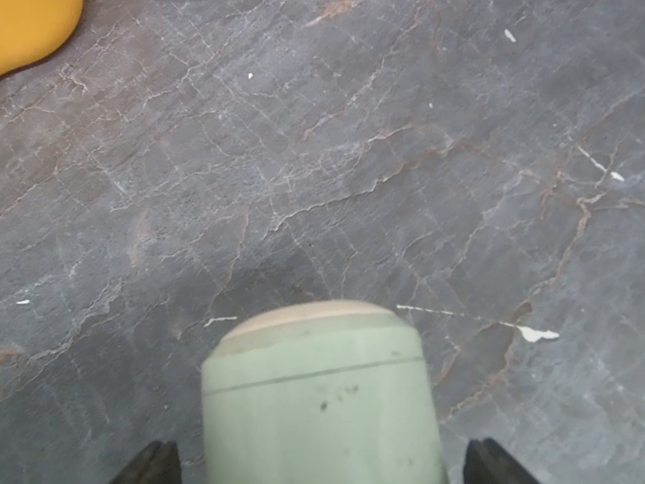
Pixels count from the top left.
Question: In a straight line, how far is the mint green sharpener at x=329, y=481 from the fingertips? No need to be exact. Don't use digits.
Answer: twenty-nine millimetres

